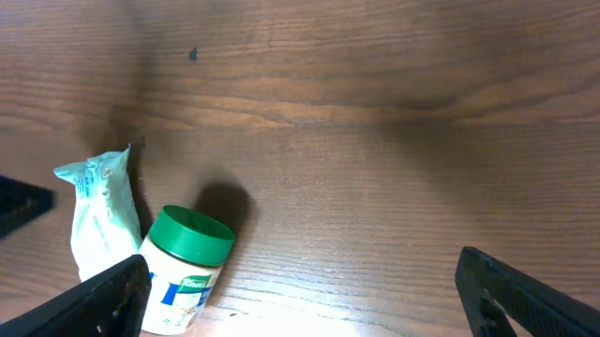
teleop here, will the green lid fit between the pads at 25 millimeters open? Return JSON.
=> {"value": false}
Find the distance between the pale green crinkly plastic pouch and the camera. I need it in mm. No need to be exact. Return JSON.
=> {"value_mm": 283}
How far away from the viewer does the green lid sit in mm? No need to be exact. Return JSON.
=> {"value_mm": 227}
